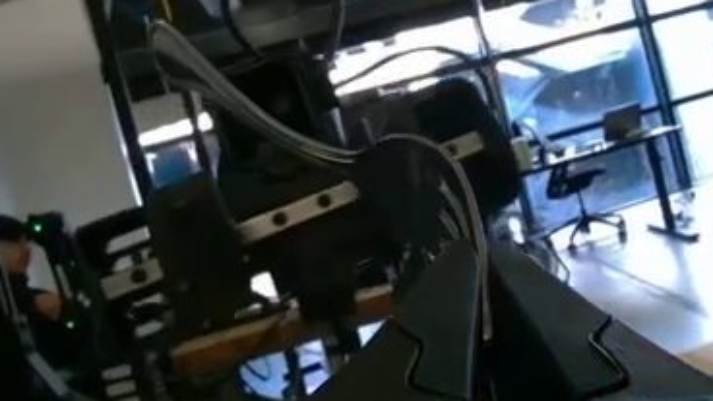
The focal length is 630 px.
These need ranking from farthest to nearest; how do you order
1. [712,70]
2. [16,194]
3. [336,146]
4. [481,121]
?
[712,70], [16,194], [336,146], [481,121]

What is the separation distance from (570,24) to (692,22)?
3.230ft

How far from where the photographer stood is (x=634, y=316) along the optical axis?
3.155 meters

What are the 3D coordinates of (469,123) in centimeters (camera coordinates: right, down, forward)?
(5.2, -3.5, 28.2)

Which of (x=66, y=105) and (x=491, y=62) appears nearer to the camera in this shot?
(x=66, y=105)

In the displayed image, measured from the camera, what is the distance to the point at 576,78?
482.8cm

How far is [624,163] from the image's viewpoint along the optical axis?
4715mm

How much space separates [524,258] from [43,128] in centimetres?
434.4

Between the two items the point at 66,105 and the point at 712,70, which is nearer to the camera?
the point at 66,105

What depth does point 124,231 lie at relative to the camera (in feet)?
0.888

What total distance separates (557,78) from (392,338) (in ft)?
16.804

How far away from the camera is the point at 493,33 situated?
4.826m

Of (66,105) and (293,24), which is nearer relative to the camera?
(66,105)

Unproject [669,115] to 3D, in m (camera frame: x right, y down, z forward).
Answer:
(2.507, -0.679, 4.760)

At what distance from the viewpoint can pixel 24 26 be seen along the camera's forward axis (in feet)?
13.054

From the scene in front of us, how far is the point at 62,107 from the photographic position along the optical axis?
3.989m

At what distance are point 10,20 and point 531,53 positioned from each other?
356.1 centimetres

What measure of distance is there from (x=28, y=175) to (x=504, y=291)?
14.307ft

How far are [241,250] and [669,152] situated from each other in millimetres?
5151

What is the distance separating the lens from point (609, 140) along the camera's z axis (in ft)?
14.320

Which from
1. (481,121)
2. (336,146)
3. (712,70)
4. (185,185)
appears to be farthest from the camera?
(712,70)

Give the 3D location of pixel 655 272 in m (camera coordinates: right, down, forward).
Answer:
(1.833, 0.441, 3.693)

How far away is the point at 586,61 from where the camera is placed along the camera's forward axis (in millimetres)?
4813
